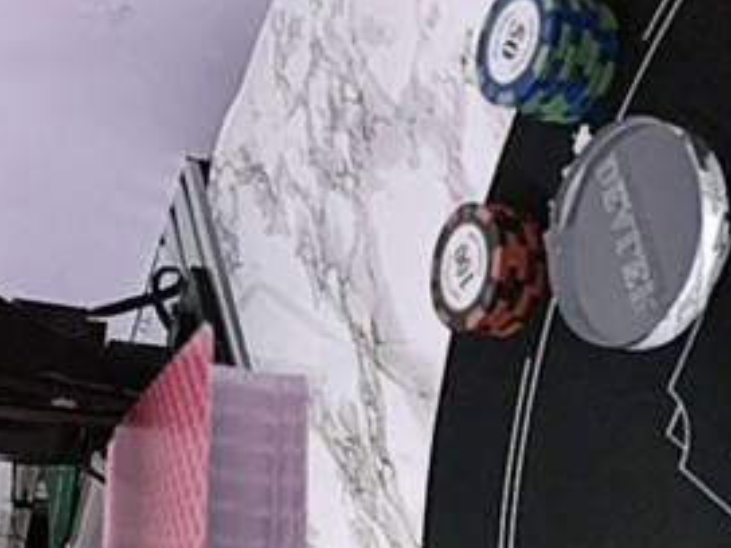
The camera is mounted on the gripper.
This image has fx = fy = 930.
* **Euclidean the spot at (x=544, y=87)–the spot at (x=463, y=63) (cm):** 9.3
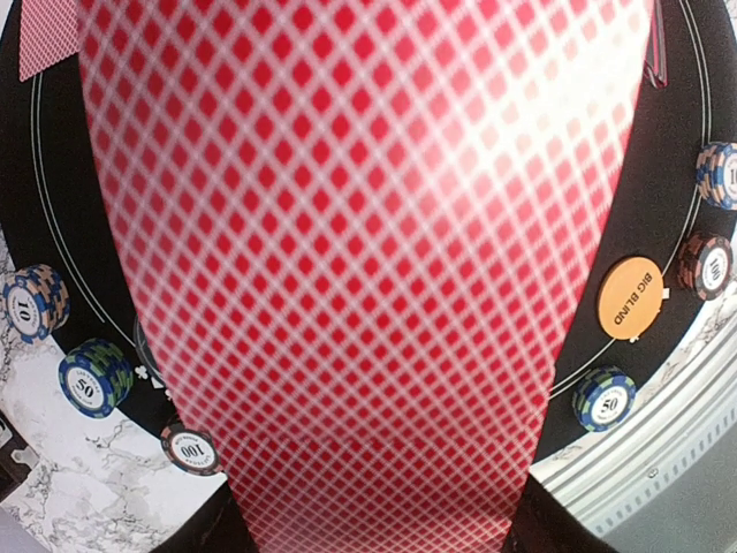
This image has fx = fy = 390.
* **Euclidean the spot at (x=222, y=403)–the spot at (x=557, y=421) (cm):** 21.3
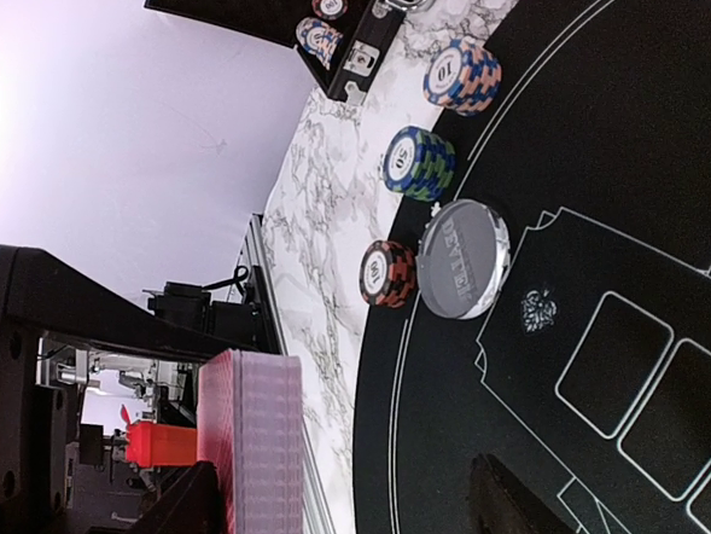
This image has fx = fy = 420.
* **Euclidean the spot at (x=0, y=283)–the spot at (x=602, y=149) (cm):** 20.8
